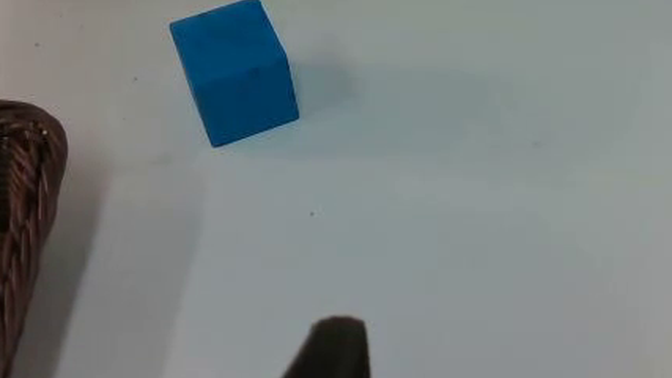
[request] Quick one: depth of the blue cube, in millimetres? Answer in JSON.
[reply] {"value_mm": 471}
[request] Check whether the width of the blue cube is under 33 mm. Answer in JSON.
[reply] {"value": false}
